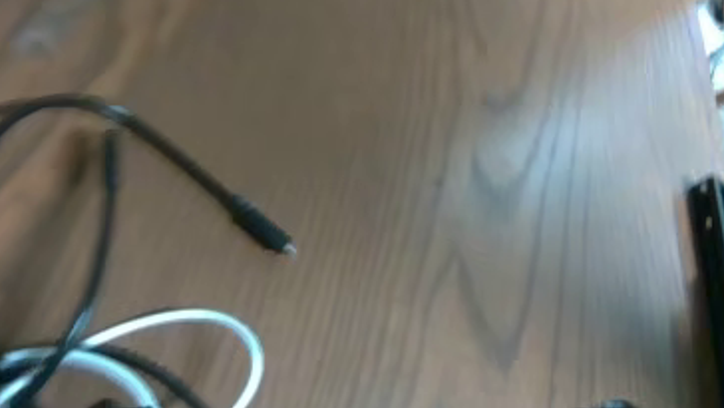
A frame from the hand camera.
distance from camera to the surface at 414,174: 0.357 meters
the surface at 156,66 → the surface at 414,174 length: 0.145 meters
range to the surface at 156,66: 0.302 meters
the surface at 239,132 distance to camera: 0.308 meters
nearer item, the surface at 498,66 vs the surface at 8,309: the surface at 8,309
